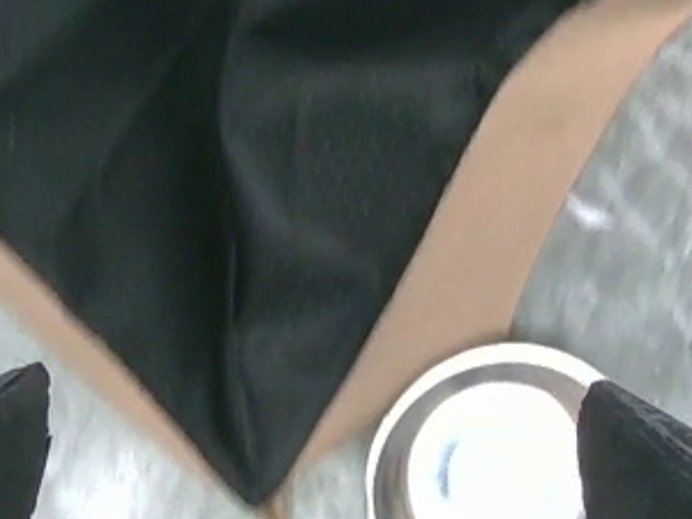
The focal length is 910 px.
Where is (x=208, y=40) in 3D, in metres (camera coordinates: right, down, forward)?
(-0.052, -0.083, 0.347)

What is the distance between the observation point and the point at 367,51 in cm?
34.5

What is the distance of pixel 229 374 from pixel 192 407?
0.063 ft

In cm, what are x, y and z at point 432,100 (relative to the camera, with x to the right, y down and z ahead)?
(3.4, -6.2, 35.6)

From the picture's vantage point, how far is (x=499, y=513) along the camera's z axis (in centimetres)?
39.7

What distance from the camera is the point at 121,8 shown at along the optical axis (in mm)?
338

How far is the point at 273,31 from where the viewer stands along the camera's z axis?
1.106ft

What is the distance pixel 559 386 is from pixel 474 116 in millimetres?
122

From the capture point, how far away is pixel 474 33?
355mm

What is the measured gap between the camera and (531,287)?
403mm

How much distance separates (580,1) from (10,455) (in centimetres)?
28.9

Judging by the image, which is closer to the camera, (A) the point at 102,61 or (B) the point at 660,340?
(A) the point at 102,61

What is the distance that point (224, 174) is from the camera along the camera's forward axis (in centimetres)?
34.8

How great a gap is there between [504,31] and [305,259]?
4.67 inches

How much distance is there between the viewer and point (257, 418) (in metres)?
0.362

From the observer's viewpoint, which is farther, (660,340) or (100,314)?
(660,340)

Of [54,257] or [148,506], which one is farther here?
[148,506]

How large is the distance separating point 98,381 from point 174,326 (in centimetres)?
5.5

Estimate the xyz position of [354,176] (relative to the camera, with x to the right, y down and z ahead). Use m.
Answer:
(0.003, -0.032, 0.348)

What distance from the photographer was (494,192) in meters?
0.401

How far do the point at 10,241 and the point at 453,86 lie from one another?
17.8 cm
